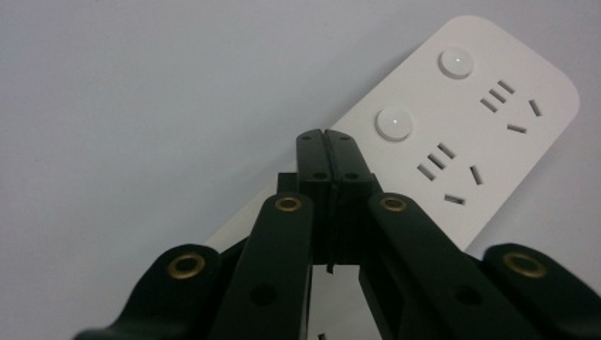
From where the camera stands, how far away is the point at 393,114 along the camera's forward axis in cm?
12.2

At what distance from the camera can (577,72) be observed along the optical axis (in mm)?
168

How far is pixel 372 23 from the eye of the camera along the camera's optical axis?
0.178m

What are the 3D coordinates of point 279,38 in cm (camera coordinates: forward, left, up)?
(17.3, 1.1, 7.4)

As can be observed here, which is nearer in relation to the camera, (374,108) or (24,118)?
(374,108)

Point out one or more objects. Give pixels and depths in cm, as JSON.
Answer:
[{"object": "power strip", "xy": [482, 128], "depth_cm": 12.3}, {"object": "round button", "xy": [394, 123], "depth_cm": 12.1}]

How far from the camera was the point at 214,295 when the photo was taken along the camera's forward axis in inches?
2.23

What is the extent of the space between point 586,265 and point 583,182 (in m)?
0.040

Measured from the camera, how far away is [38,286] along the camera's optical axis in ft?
0.428

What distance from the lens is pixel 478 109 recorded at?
0.412ft

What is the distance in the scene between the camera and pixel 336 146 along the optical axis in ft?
0.319

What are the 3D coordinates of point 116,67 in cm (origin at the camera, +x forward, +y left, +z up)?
(16.6, 9.9, 5.6)

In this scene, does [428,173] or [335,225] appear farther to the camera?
[428,173]

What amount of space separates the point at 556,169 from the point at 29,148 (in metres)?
0.261

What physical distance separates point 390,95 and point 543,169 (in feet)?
0.301

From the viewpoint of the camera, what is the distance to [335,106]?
16.0cm

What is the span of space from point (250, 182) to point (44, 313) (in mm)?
101

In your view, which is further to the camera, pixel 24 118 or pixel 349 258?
pixel 24 118
